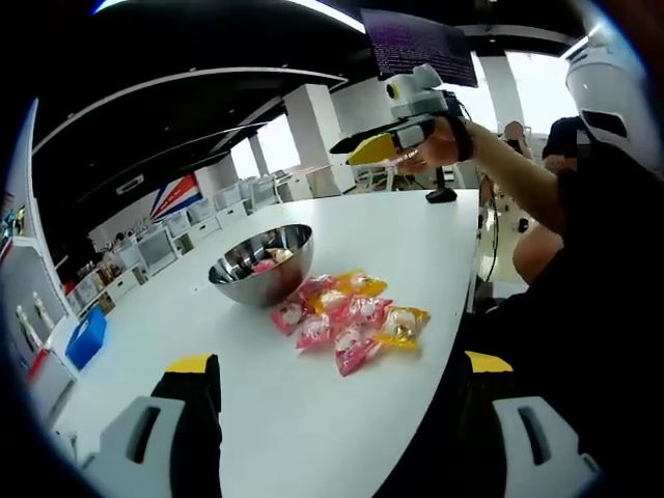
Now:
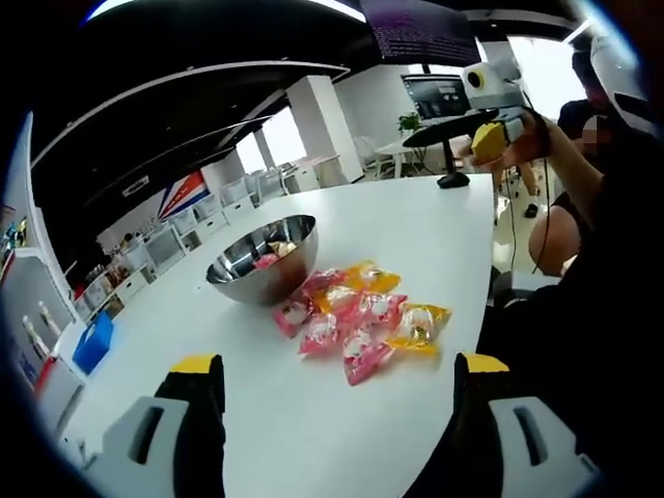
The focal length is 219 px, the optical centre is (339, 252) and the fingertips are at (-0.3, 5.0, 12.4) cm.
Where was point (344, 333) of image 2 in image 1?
[336, 331]
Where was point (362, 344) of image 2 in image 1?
[352, 340]
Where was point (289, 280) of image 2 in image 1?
[287, 284]
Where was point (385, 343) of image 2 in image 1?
[372, 339]
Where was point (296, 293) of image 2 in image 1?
[292, 295]
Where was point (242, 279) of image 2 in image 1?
[242, 281]
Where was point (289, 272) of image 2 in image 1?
[287, 277]
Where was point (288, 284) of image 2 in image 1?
[286, 288]
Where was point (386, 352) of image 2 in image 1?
[373, 346]
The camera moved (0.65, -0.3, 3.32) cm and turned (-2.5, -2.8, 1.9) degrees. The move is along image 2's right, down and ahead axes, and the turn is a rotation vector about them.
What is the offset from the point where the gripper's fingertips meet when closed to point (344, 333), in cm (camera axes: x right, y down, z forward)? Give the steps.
In image 1: (336, 331)
Lens distortion: small
Without the rotation = (336, 331) rotated by (2.5, 2.8, -1.9) degrees = (349, 320)
Parallax in y = 320 − 333 = -13 px
Pixels from centre = 320 − 252 = 68 px
Depth = (focal length × move down − pixels from centre × move ahead) ÷ parallax = (219 × (-0.3) − 68 × 3.32) ÷ (-13) = (-65.7 − 225.76) ÷ (-13) = -291.46 ÷ (-13) = 22.4 cm
Right of the camera ≈ 0.5 cm
Down from the camera ≈ 8.7 cm
Offset = (right, down, depth) − fingertips = (0.5, 8.7, 22.4) − (-0.3, 5.0, 12.4) = (0.8, 3.7, 10.0) cm
Between the fingers? no
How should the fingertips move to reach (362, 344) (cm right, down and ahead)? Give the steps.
In image 1: (352, 340)
Lens distortion: too large to triangulate
Depth ≈ 19.3 cm
Right of the camera ≈ 2.1 cm
Down from the camera ≈ 8.7 cm
Offset = (right, down, depth) − fingertips = (2.1, 8.7, 19.3) − (-0.3, 5.0, 12.4) = (2.4, 3.7, 6.9) cm
Between the fingers? no
